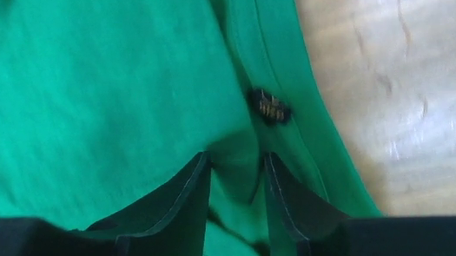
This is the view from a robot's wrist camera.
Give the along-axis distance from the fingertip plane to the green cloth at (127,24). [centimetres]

3.3 centimetres or so.

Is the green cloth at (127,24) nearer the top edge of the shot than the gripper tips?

Yes.

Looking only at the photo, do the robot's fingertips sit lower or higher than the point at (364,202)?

The robot's fingertips are higher in the photo.

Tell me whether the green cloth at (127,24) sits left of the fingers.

yes

